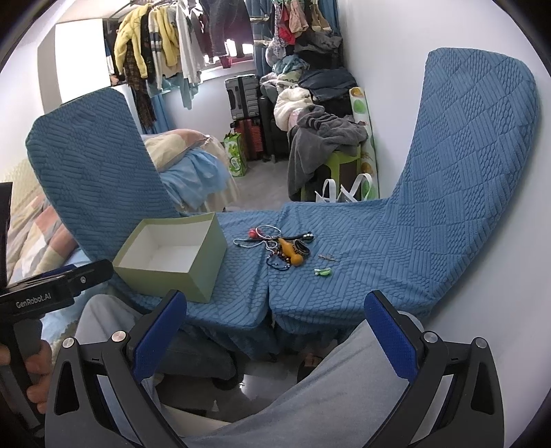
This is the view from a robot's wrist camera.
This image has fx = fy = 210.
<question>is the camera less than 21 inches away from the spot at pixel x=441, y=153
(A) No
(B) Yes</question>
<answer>(B)</answer>
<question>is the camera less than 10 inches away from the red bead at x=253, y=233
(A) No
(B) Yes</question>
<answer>(A)</answer>
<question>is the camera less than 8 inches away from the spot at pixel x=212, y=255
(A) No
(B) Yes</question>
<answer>(A)</answer>
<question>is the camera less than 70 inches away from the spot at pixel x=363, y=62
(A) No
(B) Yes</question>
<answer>(B)</answer>
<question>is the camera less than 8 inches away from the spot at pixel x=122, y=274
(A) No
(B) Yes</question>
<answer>(A)</answer>
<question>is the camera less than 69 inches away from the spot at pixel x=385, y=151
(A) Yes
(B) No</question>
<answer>(A)</answer>
